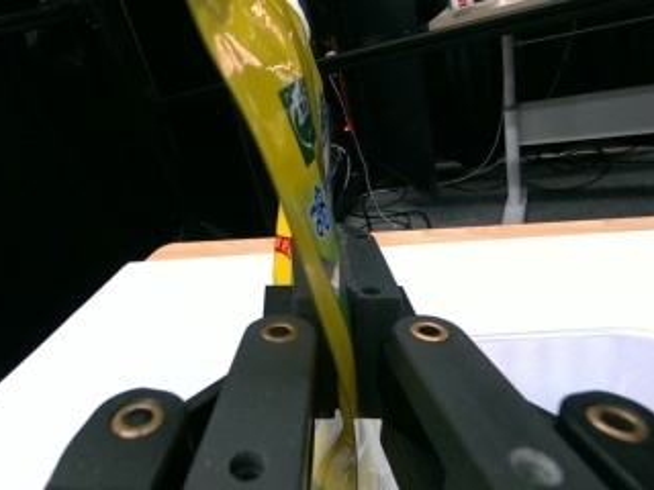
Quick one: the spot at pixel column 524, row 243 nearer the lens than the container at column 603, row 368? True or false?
false
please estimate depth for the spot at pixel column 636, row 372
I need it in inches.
9.9 inches
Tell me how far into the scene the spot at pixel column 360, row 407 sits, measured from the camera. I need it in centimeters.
8.5 centimeters
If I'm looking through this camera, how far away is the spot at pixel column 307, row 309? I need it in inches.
3.2 inches
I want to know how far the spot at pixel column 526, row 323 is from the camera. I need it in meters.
0.330 meters
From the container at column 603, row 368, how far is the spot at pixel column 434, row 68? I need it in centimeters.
175.2 centimeters
